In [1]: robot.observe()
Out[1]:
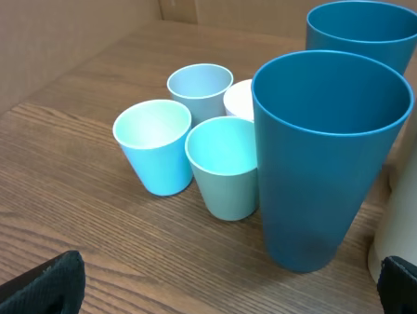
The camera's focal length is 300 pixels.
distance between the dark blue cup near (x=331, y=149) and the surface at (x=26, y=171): 38 cm
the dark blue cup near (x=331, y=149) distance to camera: 15 cm
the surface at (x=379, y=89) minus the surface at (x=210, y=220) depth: -13 cm
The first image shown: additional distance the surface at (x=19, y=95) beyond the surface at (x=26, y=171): 12 cm
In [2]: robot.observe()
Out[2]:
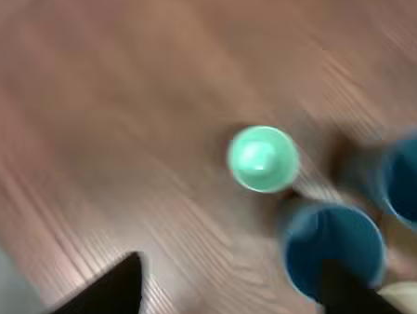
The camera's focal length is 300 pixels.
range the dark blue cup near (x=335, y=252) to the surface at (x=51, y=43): 47 cm
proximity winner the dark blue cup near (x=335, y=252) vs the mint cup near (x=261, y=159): the dark blue cup
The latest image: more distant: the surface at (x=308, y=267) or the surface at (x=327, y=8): the surface at (x=327, y=8)
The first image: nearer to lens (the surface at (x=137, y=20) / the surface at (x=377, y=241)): the surface at (x=377, y=241)
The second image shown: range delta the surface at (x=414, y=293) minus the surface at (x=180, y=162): -19 cm
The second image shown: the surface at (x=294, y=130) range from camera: 42 cm
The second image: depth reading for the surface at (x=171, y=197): 44 cm
